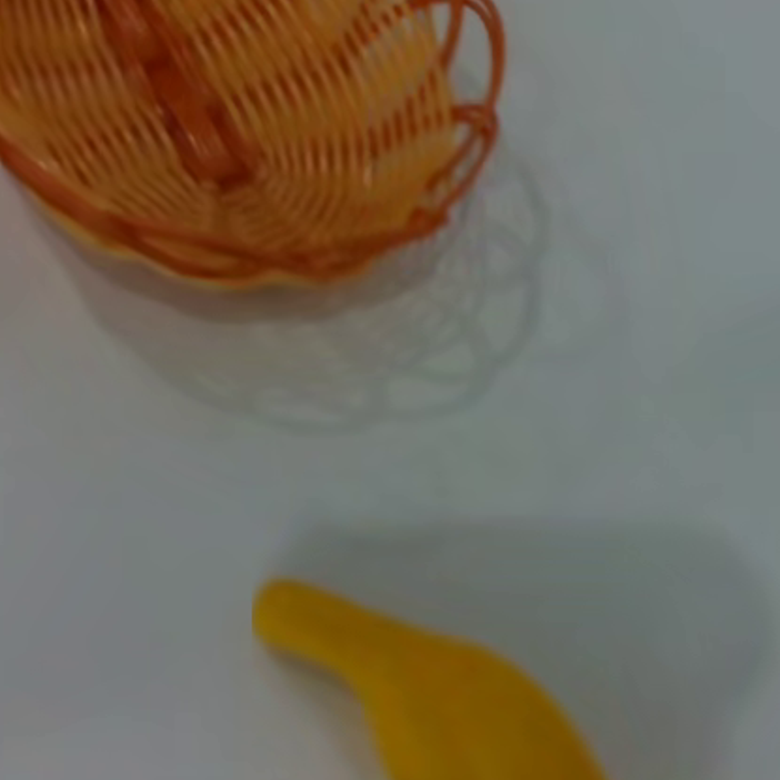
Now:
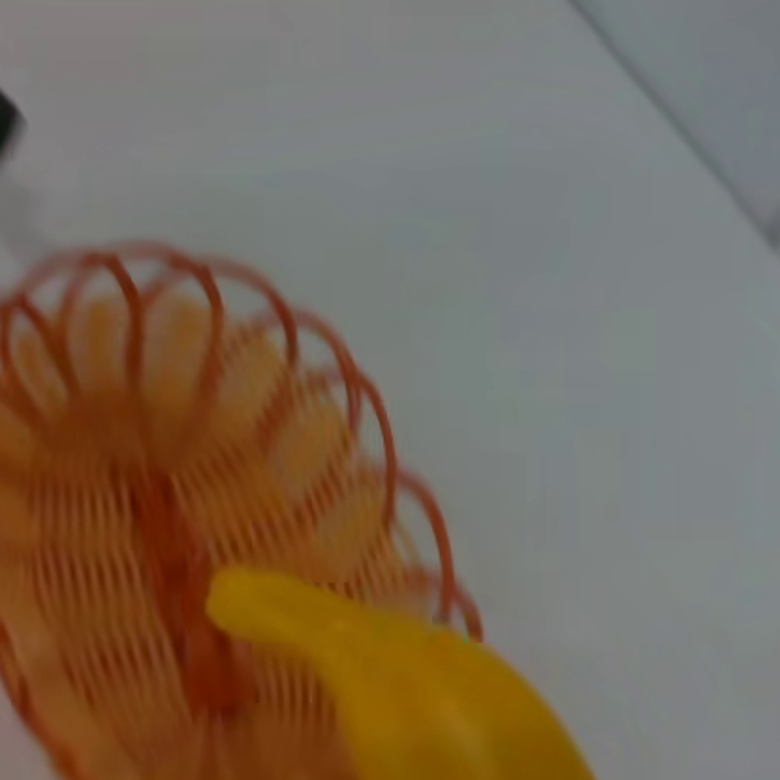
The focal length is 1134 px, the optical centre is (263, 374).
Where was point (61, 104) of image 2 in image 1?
out of view
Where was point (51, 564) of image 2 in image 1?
[18, 64]
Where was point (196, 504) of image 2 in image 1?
out of view
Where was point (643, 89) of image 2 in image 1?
out of view
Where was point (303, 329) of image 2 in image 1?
out of view
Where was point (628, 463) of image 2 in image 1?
out of view
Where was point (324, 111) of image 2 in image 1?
out of view
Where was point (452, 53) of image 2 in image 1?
out of view
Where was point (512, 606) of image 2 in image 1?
[535, 55]
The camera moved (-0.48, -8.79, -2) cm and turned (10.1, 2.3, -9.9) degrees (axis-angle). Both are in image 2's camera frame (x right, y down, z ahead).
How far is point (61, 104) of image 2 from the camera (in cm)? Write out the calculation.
Same point in image 1: out of view, so can't triangulate
Estimated depth ≈ 44.3 cm
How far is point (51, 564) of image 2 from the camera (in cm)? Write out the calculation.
Same point in image 1: (18, 64)
Lens distortion: small
Without the rotation = (18, 64) rotated by (-10.1, -2.3, 9.9) degrees = (18, 228)
Shift in y = 228 − 564 = -336 px
Pixels from centre = 228 − 374 = -146 px
Depth = (focal length × move down − pixels from centre × move ahead) ÷ shift = (1134 × (-8.79) − (-146) × (-2)) ÷ (-336) = (-9967.86 − 292) ÷ (-336) = -10259.86 ÷ (-336) = 30.5 cm
